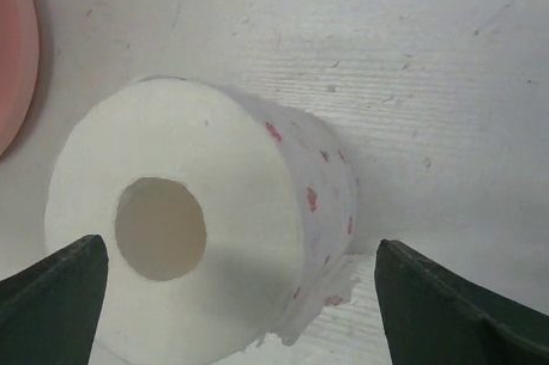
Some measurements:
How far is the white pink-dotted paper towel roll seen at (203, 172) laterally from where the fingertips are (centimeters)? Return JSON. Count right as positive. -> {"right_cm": -1.4}
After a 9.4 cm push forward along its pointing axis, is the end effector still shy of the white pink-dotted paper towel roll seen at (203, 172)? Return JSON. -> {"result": false}
